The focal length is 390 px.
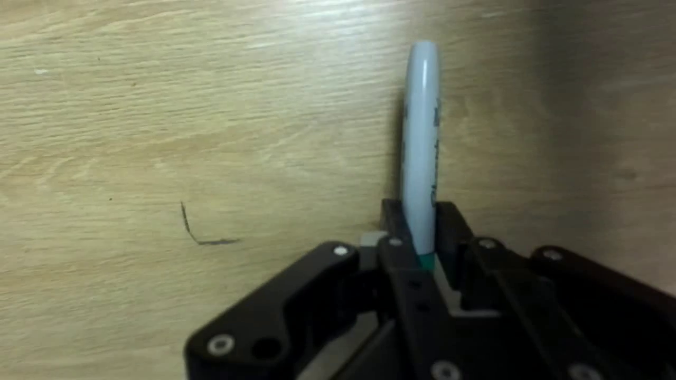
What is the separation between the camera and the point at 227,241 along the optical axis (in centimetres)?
23.3

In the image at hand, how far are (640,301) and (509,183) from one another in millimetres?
129

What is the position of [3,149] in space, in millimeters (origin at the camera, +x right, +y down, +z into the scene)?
(-191, -24, 219)

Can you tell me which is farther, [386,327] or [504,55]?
[504,55]

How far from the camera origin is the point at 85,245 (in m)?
0.235

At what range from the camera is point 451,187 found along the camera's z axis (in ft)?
0.730

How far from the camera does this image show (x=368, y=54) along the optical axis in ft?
0.675

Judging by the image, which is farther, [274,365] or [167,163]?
[167,163]

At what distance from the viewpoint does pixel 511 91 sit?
0.209m

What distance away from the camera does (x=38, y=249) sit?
0.235 m

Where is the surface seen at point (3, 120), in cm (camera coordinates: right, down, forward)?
(-18.7, -3.9, 21.5)

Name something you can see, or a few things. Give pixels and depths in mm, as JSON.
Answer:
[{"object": "pale grey marker", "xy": [422, 126], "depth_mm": 158}]

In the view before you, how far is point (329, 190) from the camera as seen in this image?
224mm

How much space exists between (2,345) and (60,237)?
3.58 inches

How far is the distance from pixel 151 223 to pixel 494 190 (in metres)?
0.202

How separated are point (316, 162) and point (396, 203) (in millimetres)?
74

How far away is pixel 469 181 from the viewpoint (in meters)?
0.221

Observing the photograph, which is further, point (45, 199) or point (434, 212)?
point (45, 199)
